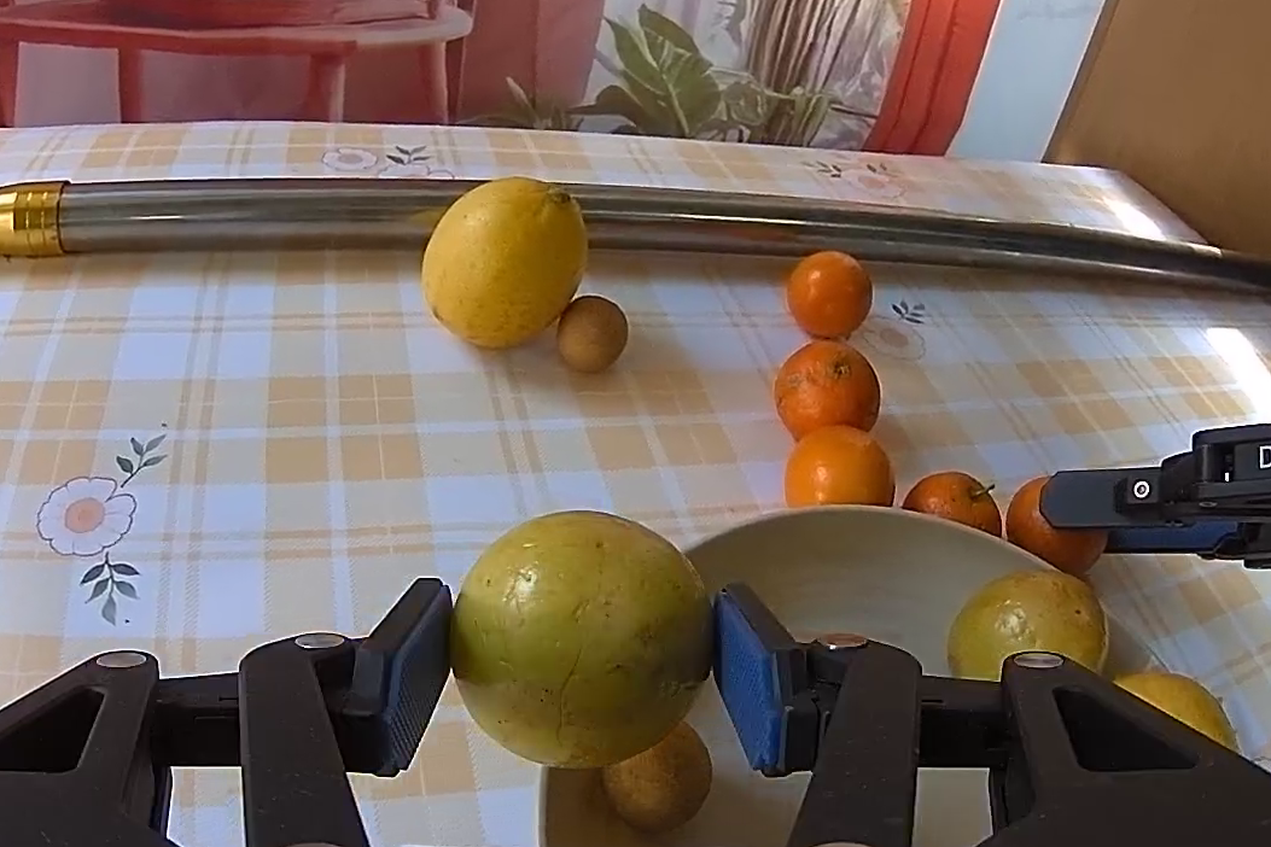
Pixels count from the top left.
To reach the long metal pole at x=34, y=215 from the image centre, should the gripper move away from or towards the image's left edge?
a) towards
b) away from
a)
Which direction word would guide someone correctly about where the long metal pole at x=34, y=215 is relative to the greenish-yellow fruit at x=583, y=629, right or left?
a) right
b) left
b)
With equal real widths, which would appear narrower in the image: the greenish-yellow fruit at x=583, y=629 or the long metal pole at x=34, y=215?
a) the greenish-yellow fruit
b) the long metal pole
b)
Which is safer from a crop that removes the top part of the photo, the greenish-yellow fruit at x=583, y=629 or the large lemon at x=503, y=264?
a) the greenish-yellow fruit
b) the large lemon
a)
